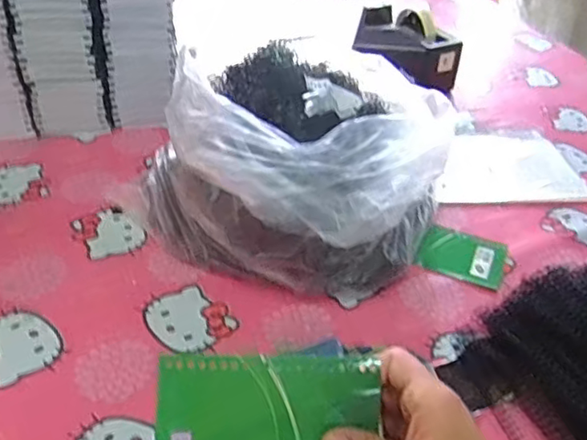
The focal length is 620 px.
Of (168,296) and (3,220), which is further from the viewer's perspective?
(3,220)

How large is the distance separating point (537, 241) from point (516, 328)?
7.31 inches

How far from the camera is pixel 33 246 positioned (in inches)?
26.28

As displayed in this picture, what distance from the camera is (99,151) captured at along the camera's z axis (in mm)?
826

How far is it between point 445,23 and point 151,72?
2.686 ft

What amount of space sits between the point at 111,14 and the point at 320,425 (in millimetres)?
600

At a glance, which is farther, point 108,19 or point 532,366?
point 108,19

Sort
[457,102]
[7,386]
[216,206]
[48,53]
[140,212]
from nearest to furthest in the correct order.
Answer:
1. [7,386]
2. [216,206]
3. [140,212]
4. [48,53]
5. [457,102]

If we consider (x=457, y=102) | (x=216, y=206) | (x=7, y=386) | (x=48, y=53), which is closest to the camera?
(x=7, y=386)

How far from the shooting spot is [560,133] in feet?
3.103

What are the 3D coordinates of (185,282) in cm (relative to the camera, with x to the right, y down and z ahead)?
(-11.1, 6.3, 64.2)

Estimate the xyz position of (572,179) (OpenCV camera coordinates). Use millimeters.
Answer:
(383, -56, 845)

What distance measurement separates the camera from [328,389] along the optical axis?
0.377 meters

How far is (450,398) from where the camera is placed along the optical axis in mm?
356

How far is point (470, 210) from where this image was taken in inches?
30.32

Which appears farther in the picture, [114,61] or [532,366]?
[114,61]

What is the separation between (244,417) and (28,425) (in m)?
0.238

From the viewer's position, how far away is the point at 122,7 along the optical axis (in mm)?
764

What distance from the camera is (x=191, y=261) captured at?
657 mm

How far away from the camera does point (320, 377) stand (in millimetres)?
376

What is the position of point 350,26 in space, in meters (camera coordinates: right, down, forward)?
(0.117, -0.401, 1.249)

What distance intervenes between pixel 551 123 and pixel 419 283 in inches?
18.33

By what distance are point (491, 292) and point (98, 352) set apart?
1.276 feet
